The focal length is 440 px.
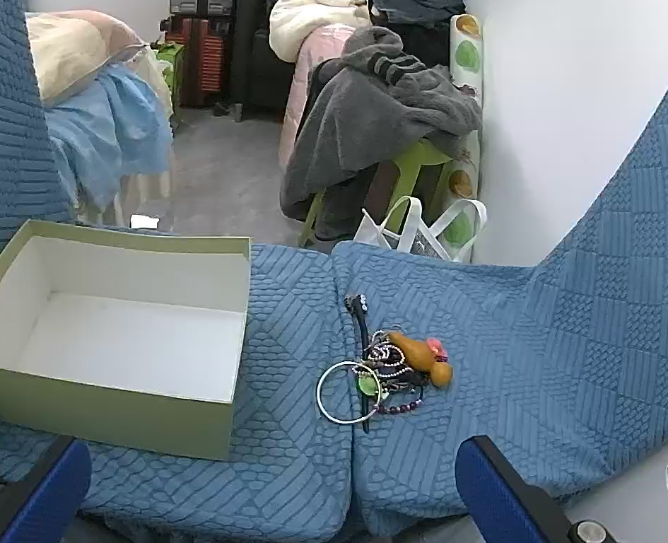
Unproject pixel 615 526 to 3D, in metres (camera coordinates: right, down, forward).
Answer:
(0.408, 0.330, 0.432)

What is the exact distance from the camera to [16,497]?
0.064 metres

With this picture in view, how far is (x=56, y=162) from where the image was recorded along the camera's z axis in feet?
1.546

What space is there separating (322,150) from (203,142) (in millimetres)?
741

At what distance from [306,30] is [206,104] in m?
0.715

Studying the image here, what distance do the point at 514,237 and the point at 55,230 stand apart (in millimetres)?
884

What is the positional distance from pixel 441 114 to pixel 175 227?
0.785 meters

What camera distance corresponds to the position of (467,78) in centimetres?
107.8

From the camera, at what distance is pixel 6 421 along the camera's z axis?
29.9cm

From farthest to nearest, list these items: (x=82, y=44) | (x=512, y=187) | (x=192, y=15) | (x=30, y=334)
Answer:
1. (x=192, y=15)
2. (x=512, y=187)
3. (x=82, y=44)
4. (x=30, y=334)

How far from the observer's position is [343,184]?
43.43 inches

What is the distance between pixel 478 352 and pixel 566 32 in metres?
0.723

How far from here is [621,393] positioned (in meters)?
0.467

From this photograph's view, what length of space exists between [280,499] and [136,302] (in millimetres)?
265

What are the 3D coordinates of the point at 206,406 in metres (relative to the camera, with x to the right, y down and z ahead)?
(-0.086, 0.091, 0.276)

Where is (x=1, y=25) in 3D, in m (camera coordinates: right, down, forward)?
(-0.304, -0.253, 0.279)

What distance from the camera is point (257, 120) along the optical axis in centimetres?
175.8

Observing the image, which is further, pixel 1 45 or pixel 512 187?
pixel 512 187

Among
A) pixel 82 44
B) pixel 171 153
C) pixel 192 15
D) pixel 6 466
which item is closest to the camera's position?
pixel 6 466

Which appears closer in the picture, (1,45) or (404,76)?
(1,45)

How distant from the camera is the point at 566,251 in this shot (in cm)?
61.5

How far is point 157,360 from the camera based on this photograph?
0.403 metres
